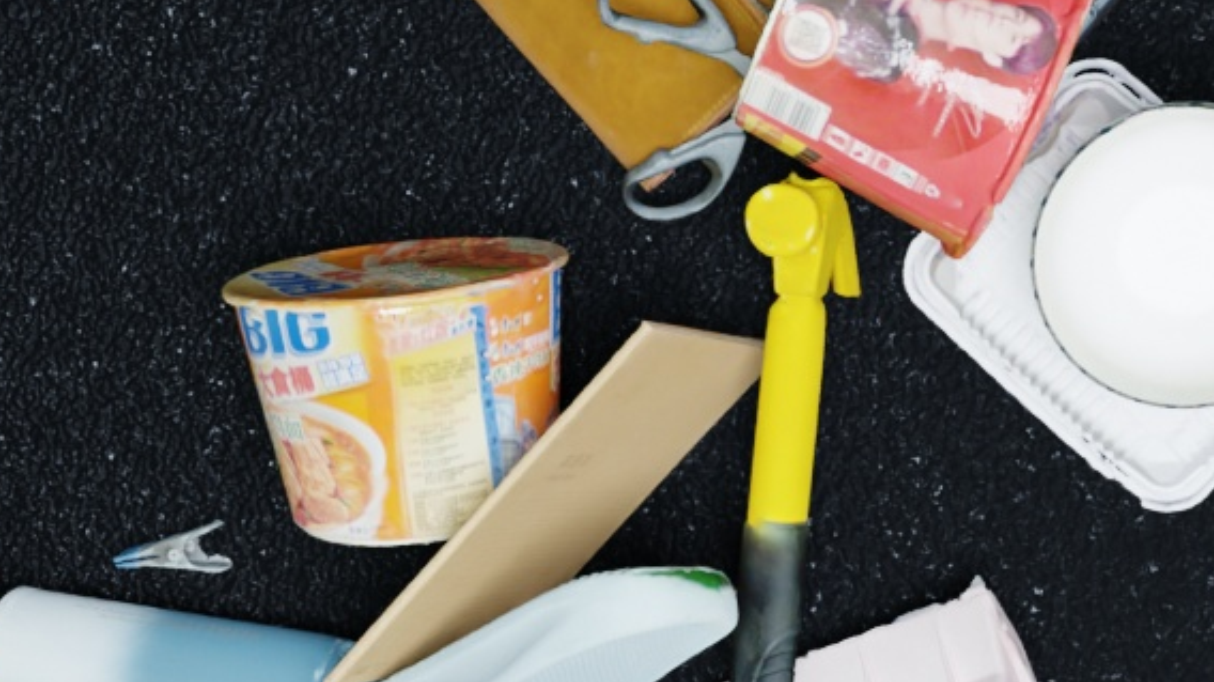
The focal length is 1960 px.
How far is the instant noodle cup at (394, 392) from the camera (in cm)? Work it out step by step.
Opposite edges: (221, 292), (561, 292)
Actual span ≈ 15.2 cm
Apparent span = 561 - 221 = 340 px
Distance from the camera = focal length × actual span / apparent span = 1960 × 15.2 / 340 = 87.6 cm
